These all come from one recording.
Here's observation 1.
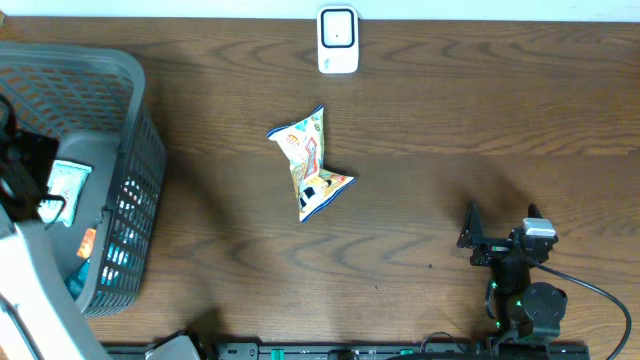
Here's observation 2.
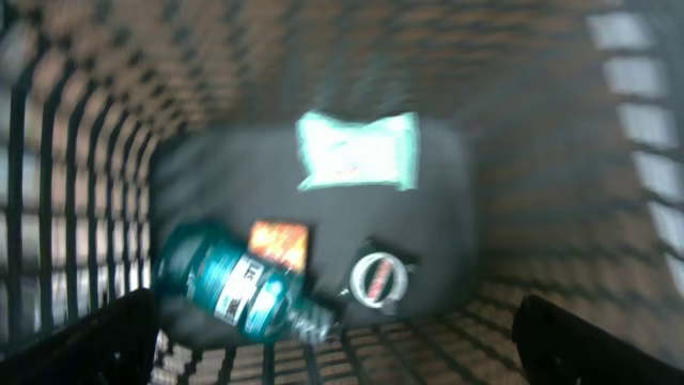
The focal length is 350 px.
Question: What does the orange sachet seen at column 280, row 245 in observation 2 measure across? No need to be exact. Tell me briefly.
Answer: 2in wide.

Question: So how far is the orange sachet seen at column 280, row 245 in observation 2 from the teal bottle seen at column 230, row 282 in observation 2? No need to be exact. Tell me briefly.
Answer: Looks like 2in.

